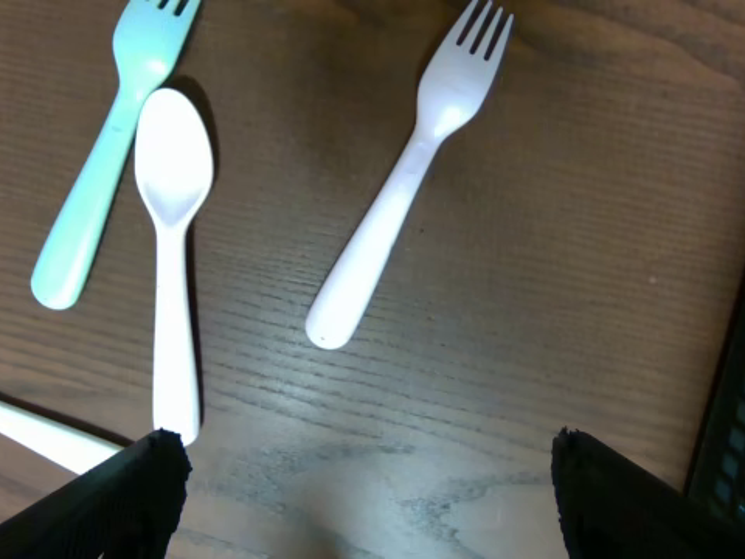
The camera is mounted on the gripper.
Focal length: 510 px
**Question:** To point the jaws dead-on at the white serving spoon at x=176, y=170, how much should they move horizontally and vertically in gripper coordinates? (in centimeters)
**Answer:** 7.7 centimetres to the left, 2.2 centimetres up.

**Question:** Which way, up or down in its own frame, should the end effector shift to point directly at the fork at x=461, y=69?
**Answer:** Up.

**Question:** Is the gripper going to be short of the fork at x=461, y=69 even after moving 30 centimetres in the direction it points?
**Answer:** No.

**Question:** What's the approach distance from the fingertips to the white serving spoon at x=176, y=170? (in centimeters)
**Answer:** 13.5 centimetres.

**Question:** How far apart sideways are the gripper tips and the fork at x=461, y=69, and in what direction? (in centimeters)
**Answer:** 3.8 centimetres to the right.

